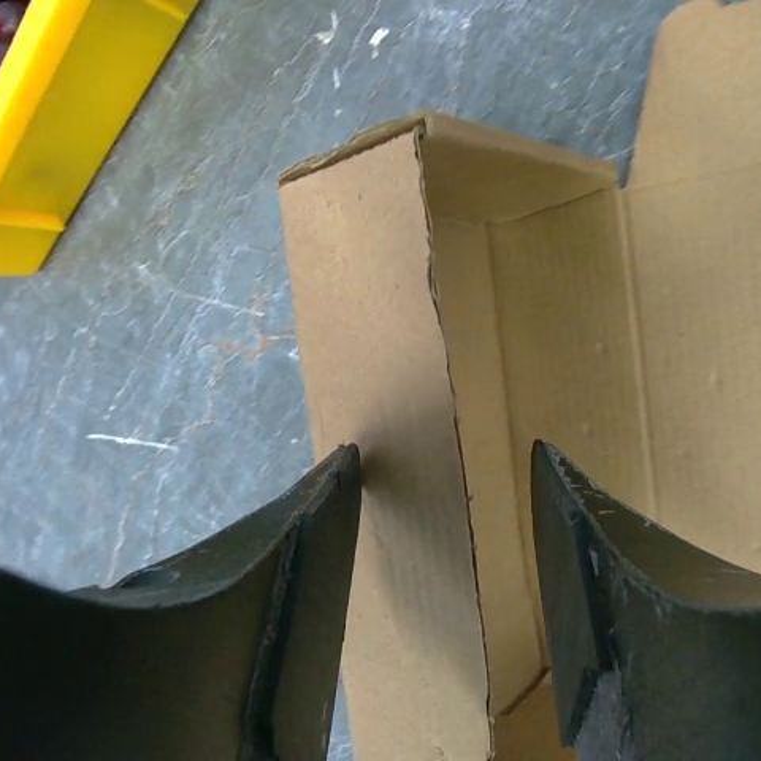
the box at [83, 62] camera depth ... 25.3cm
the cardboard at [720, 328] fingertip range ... 10.3cm
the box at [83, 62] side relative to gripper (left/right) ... Left
